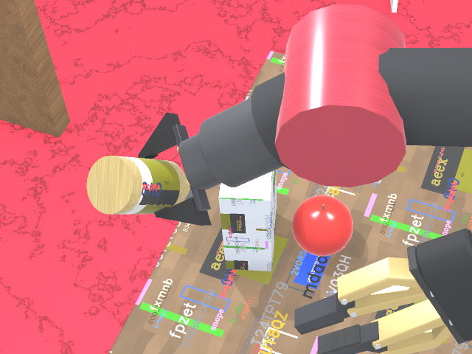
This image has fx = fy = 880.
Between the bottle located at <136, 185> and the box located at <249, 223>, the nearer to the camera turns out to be the bottle.
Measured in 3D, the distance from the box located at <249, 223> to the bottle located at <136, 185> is 27.5 centimetres.
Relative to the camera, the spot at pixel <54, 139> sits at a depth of 237.1 centimetres.
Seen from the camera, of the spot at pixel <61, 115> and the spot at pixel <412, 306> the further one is the spot at pixel <61, 115>.
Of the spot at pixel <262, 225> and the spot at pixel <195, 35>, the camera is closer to the spot at pixel <262, 225>.
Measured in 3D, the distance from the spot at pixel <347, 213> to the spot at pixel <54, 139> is 140.7 centimetres.
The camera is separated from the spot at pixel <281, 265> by 115.0 centimetres.
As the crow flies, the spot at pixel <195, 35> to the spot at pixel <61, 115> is 49.4 centimetres.
